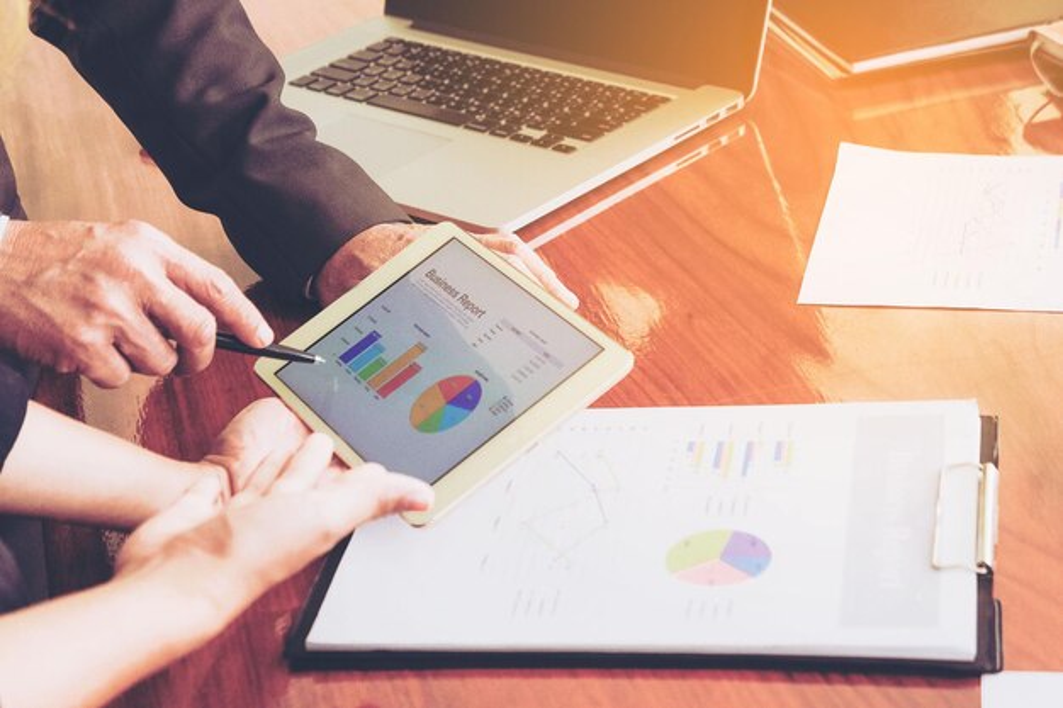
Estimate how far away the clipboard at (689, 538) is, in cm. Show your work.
Edges: (287, 633), (1002, 633)
Actual size ≈ 35.8 cm
Size in pixels = 1002 − 287 = 715 px
Focal length ≈ 1180 px
Depth = focal length × actual size ÷ size in pixels = 1180 × 35.8 ÷ 715 = 59.1 cm
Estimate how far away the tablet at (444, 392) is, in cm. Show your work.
Edges: (337, 455), (547, 292)
Actual size ≈ 16.7 cm
Size in pixels = √((547 − 337)² + (455 − 292)²) = 266 px
Depth = focal length × actual size ÷ size in pixels = 1180 × 16.7 ÷ 266 = 74.1 cm
